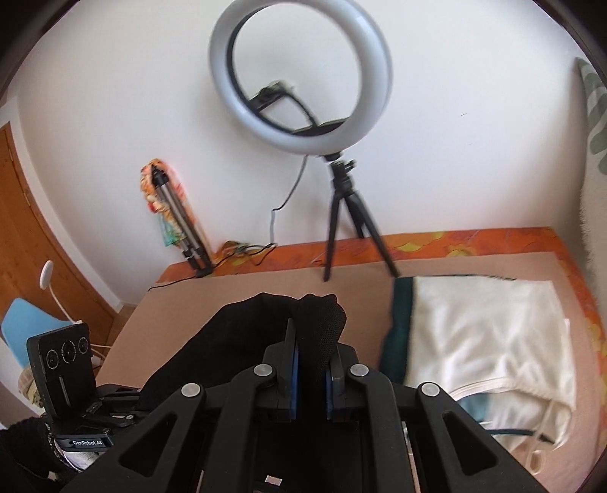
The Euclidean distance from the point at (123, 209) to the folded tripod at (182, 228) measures 361 millimeters.
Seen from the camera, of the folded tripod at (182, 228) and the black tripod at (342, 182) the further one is the folded tripod.
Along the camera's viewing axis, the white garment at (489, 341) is 178 millimeters out.
